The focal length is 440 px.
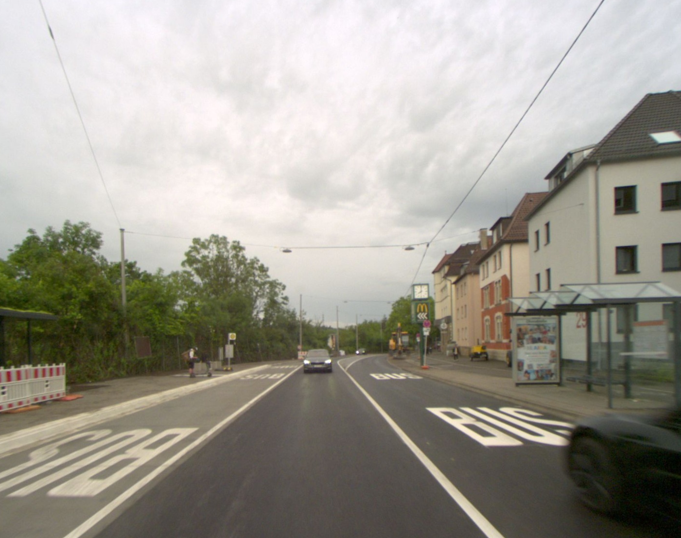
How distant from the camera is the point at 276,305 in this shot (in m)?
58.3

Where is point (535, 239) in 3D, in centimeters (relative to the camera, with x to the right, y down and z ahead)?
(1274, -167, 3193)

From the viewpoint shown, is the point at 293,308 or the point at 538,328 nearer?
the point at 538,328

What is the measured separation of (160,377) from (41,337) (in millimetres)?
6355

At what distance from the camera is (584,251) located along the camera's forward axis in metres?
23.9

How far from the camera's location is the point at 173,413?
10.7m

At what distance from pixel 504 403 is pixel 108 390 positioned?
45.0 ft

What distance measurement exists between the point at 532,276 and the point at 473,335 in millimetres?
22651

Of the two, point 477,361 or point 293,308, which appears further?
point 293,308

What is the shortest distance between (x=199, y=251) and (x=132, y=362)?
27.9m

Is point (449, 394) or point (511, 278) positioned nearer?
point (449, 394)

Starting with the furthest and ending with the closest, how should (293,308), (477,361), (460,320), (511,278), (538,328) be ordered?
(293,308), (460,320), (477,361), (511,278), (538,328)

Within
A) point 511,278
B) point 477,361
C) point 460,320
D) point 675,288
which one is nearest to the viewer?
point 675,288

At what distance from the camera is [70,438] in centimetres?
772

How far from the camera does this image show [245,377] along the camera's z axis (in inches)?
978

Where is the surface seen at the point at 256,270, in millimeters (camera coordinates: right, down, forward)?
(-11172, 325, 57176)

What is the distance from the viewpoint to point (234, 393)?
15634 millimetres

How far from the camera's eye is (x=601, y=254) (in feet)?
75.0

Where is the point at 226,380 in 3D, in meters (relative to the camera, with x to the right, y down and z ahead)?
(-5.95, 5.68, 21.62)

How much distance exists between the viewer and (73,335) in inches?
745

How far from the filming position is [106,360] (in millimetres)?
20454

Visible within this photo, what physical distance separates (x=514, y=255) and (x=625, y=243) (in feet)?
50.1

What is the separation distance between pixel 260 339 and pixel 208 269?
31.7 ft
